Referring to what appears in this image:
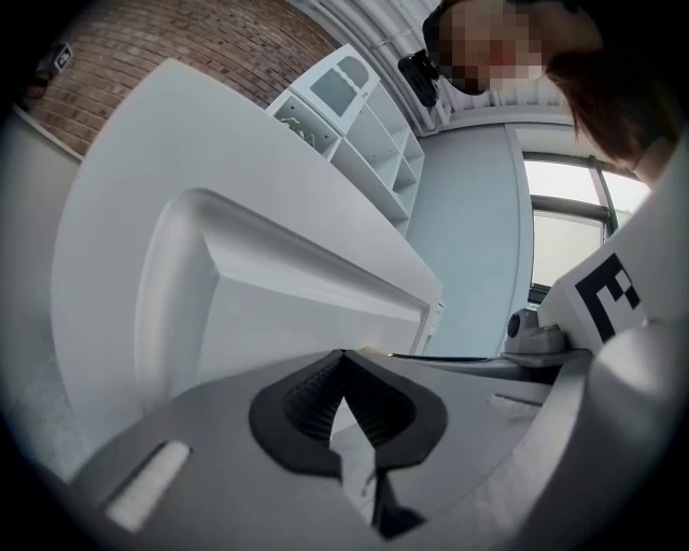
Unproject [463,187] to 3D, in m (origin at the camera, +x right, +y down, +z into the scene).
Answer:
(1.042, -0.746, 1.143)

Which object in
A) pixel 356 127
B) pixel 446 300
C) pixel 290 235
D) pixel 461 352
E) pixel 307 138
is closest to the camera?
pixel 290 235

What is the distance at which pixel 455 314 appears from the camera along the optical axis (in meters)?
0.969

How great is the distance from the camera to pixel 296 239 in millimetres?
95

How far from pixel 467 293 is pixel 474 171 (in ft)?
3.669

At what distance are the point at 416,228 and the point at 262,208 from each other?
1486 millimetres

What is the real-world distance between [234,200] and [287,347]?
90mm

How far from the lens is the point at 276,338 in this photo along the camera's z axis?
9.4 cm

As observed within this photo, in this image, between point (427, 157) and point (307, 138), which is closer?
point (307, 138)

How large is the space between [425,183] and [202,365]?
186.1cm

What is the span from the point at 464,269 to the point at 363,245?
1.227 m

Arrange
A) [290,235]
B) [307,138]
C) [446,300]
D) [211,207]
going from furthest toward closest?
[446,300] > [307,138] > [290,235] > [211,207]

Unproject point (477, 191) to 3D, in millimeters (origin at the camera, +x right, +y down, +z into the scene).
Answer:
(1117, -689, 1057)

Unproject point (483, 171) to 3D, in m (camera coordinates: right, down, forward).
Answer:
(1.237, -0.900, 1.039)

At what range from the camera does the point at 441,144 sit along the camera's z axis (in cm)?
138.5

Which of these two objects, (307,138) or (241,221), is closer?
(241,221)

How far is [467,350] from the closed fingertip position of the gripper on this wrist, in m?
1.169

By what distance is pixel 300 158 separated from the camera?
0.084 meters

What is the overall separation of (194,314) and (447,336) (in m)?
1.256

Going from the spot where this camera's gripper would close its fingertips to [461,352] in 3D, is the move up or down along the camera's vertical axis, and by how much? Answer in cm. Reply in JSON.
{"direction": "down", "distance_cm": 46.9}

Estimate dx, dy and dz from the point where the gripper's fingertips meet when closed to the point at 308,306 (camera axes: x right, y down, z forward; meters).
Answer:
(-0.032, -0.031, -0.005)

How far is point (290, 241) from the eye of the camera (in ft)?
0.314

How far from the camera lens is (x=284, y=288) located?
0.097 metres

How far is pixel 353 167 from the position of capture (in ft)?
2.466

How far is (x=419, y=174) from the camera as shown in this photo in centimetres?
108.3

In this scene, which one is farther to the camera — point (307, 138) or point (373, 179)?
point (373, 179)

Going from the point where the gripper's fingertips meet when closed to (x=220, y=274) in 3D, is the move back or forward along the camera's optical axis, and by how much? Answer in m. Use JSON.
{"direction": "back", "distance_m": 0.038}
